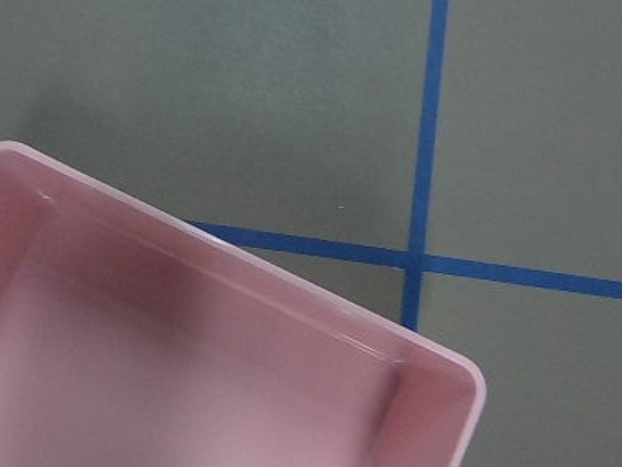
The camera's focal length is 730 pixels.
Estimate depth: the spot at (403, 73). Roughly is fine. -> ~45cm
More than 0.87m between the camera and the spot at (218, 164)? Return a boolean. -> False
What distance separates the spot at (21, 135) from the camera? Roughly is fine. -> ~42cm
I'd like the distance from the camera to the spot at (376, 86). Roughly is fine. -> ~45cm
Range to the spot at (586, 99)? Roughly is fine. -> ~46cm
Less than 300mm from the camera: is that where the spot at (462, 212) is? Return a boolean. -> False
